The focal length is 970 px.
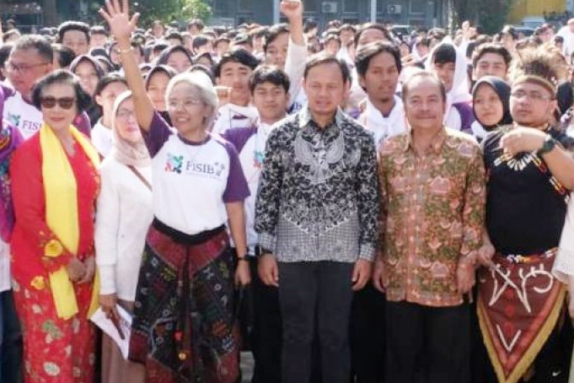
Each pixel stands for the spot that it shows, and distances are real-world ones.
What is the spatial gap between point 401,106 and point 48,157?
1803 mm

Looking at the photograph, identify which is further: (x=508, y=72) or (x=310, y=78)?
(x=508, y=72)

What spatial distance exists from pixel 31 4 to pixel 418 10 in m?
21.0

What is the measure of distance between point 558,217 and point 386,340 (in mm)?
972

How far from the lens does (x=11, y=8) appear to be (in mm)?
26186

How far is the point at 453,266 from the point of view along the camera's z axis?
4108mm

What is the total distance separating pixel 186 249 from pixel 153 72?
5.48 ft

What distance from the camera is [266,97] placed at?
15.8 ft

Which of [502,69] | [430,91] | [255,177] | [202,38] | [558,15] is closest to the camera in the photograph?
[430,91]

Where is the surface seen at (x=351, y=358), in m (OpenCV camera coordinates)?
(0.31, 0.80, 4.69)

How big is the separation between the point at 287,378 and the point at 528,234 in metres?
1.22

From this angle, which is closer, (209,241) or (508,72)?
(209,241)

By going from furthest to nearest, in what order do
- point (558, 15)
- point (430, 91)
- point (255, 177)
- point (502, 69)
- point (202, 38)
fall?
point (558, 15) → point (202, 38) → point (502, 69) → point (255, 177) → point (430, 91)

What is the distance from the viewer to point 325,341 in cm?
428

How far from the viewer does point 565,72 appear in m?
4.35

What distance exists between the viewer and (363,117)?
502cm

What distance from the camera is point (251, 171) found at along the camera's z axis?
4816mm

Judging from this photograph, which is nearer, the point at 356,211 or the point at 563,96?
the point at 356,211

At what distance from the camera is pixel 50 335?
436cm

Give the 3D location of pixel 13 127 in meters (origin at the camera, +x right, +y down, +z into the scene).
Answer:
(-1.24, -0.29, 4.49)

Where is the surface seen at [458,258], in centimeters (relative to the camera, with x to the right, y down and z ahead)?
(73, 28, 411)

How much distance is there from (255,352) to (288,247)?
0.93 meters

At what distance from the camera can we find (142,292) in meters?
4.24
